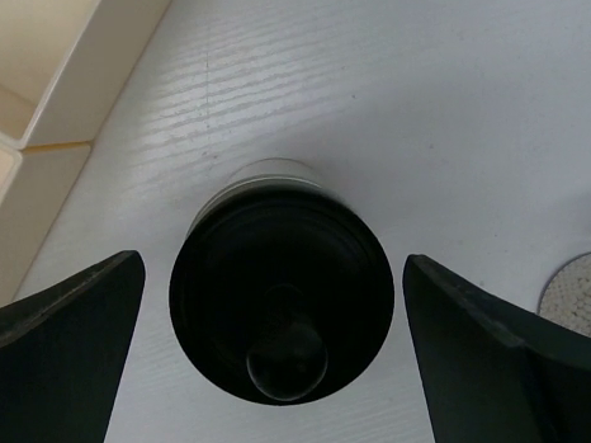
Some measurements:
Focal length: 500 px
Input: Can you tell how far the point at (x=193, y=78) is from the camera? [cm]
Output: I'd estimate 22 centimeters.
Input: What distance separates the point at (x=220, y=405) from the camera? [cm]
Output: Somewhere near 25 centimeters.
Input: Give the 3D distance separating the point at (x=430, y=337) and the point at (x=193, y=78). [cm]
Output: roughly 16 centimeters
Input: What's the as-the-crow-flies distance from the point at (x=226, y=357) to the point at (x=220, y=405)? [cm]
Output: It comes to 14 centimeters.
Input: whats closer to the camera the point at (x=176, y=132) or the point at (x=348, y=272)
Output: That would be the point at (x=348, y=272).
